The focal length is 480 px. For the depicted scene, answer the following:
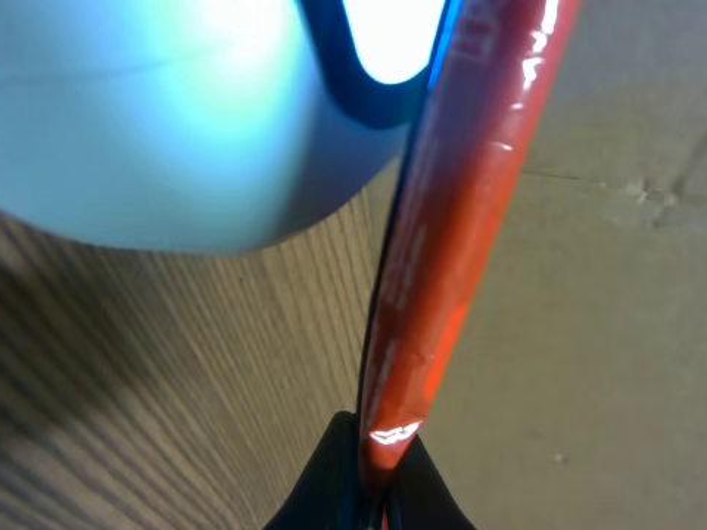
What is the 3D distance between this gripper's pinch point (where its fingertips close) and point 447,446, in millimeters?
261

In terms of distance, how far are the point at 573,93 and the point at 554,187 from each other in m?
0.04

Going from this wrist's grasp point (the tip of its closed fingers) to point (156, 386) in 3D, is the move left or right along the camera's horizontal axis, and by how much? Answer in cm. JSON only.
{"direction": "left", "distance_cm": 5.6}

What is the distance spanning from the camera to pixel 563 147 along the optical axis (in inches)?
6.74

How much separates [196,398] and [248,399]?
26 millimetres

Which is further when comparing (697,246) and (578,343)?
(578,343)

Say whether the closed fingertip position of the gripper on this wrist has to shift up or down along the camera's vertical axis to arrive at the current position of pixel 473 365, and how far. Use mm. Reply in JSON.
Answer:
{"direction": "down", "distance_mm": 22}

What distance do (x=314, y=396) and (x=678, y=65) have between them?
0.18 meters

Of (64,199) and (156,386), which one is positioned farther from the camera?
(156,386)

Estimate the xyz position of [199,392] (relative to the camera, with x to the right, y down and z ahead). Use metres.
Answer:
(-0.044, 0.037, 0.141)

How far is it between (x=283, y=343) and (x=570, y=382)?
6.04 inches

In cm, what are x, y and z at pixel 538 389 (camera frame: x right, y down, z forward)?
(10.0, 6.7, 25.2)

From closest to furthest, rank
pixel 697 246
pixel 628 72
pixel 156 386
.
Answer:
pixel 156 386
pixel 628 72
pixel 697 246

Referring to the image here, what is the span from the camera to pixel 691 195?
0.519 ft

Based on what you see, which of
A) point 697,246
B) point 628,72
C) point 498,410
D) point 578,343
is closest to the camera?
point 628,72

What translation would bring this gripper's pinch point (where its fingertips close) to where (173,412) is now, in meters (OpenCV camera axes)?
(-0.054, 0.006, 0.038)

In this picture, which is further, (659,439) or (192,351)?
(659,439)

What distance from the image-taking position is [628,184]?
0.17m

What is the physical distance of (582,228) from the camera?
0.19m

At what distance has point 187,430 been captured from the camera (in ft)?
0.46

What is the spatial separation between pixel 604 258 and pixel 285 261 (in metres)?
0.13

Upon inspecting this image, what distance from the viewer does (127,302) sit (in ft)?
0.37

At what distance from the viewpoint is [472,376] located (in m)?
0.27

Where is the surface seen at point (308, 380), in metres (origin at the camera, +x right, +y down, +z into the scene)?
(-0.018, 0.047, 0.196)

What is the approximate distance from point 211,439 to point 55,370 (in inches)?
2.42

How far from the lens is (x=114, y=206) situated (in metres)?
0.06

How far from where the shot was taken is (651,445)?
0.23m
